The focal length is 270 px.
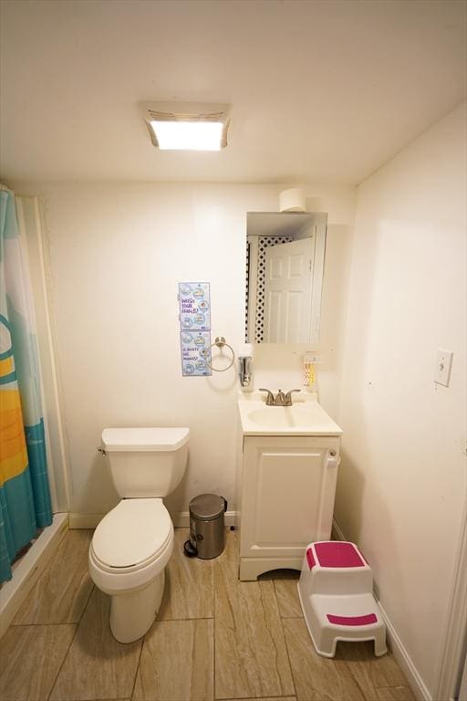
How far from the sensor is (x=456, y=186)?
0.89 meters

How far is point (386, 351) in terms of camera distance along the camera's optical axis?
126 cm

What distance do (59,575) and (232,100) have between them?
235cm

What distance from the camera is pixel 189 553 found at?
158cm

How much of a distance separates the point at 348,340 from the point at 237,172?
1120mm

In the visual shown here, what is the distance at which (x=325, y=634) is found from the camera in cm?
111

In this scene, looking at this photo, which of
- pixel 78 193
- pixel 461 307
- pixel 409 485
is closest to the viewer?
pixel 461 307

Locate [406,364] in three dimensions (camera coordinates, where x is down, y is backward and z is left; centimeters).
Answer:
(6, -112, -72)

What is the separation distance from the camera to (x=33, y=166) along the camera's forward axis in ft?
4.33

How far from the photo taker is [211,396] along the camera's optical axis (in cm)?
170

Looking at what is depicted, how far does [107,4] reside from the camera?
23.4 inches

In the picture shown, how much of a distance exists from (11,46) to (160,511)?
1.77 m

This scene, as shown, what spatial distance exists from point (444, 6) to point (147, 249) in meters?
1.38

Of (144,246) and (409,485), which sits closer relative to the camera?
(409,485)

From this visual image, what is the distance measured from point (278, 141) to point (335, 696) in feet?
7.13

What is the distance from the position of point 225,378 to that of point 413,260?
112cm

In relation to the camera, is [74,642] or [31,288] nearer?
[74,642]

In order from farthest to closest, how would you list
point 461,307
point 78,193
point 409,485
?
point 78,193 > point 409,485 > point 461,307

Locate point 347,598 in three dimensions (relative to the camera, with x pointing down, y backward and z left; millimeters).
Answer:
(1121, -1216, -518)

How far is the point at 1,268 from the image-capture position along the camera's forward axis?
1302mm

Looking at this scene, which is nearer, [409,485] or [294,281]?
[409,485]

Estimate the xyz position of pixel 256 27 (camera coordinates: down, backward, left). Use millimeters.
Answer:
(-779, -648, -56)

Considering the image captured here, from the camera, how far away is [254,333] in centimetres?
164
